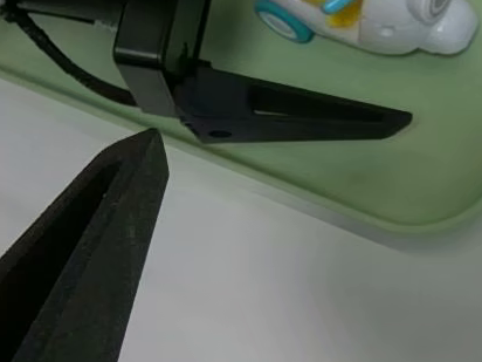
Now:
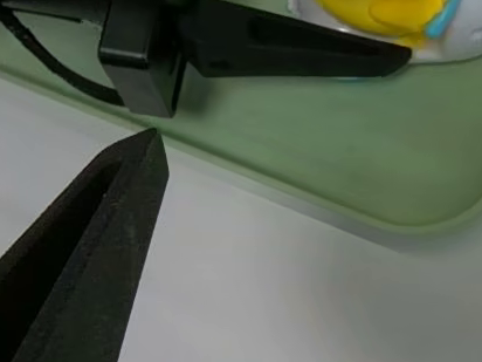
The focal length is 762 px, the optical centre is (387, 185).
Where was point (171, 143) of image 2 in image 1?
[172, 143]
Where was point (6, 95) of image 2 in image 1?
[10, 96]
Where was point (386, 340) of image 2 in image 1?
[386, 339]
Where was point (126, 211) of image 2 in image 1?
on the gripper
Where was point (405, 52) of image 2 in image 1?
moved
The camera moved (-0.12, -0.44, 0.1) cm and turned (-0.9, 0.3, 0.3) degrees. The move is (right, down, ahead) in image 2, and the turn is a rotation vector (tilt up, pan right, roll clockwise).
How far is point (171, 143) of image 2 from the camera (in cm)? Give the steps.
Same point in image 1: (172, 143)
Lens distortion: small
Without the rotation = (172, 143) rotated by (0.9, -0.3, -0.3) degrees = (167, 132)
Parallax in y = 132 - 143 = -11 px
Pixels from centre = 132 - 185 = -53 px
Depth = (focal length * move down - pixels from centre * move ahead) / parallax = (762 * (-0.44) - (-53) * 0.1) / (-11) = (-335.28 - (-5.3)) / (-11) = -329.98 / (-11) = 30.0 cm
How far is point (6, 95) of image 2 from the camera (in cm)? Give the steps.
Same point in image 1: (10, 96)
Lens distortion: small
Without the rotation = (10, 96) rotated by (0.9, -0.3, -0.3) degrees = (4, 86)
Parallax in y = 86 - 95 = -9 px, too small to triangulate
Estimated depth: about 33.9 cm
